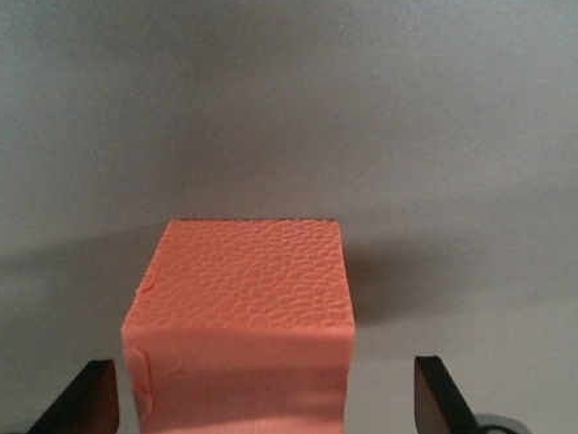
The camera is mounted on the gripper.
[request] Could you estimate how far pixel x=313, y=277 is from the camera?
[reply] 154 millimeters
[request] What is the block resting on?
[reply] The block is resting on a plain grey surface.
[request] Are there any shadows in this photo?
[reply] Yes, there are shadows on the surface near the block.
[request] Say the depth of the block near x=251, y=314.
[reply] 139 millimeters
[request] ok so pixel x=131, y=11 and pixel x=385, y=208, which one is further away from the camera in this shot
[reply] pixel x=385, y=208
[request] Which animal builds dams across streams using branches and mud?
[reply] Beavers build dams across streams using branches and mud.
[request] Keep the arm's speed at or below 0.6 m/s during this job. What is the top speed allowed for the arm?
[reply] The arm's top speed is 0.6 m/s.
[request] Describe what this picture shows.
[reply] A block with a bumpy, textured top sits on a plain grey surface, with the dark tips of a gripper reaching in from the bottom of the view.
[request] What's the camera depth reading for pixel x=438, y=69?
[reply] 158 millimeters
